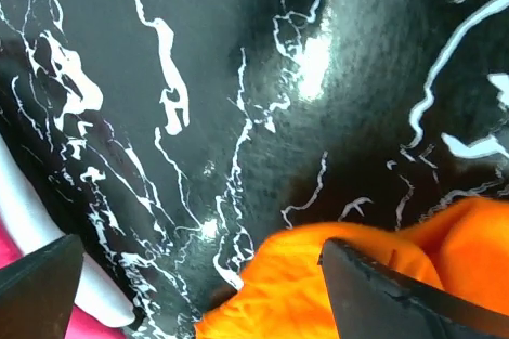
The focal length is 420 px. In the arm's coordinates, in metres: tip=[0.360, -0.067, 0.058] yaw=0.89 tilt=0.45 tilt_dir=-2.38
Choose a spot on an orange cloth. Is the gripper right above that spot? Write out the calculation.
Orange cloth: at (456, 249)
Where the gripper would land: (252, 164)
Gap right in the image ≈ 0.079 m
Gap up in the image ≈ 0.007 m (measured in the arm's xy plane; from this camera angle, the point appears below the landing spot)
Image right, in the arm's axes = (cos(yaw), sin(yaw)) = (cos(0.89), sin(0.89)) = (0.629, 0.777)
Image up, in the arm's axes = (-sin(yaw), cos(yaw)) = (-0.777, 0.629)
Move = gap right * image right + gap up * image up = 0.079 * (0.629, 0.777) + 0.007 * (-0.777, 0.629) = (0.044, 0.066) m
New position = tip + move = (0.360, -0.067) + (0.044, 0.066) = (0.404, -0.001) m
Length of the move = sqrt(0.044^2 + 0.066^2) = 0.079 m
Lined up (within 0.02 m)? 0.079 >= 0.02, so no
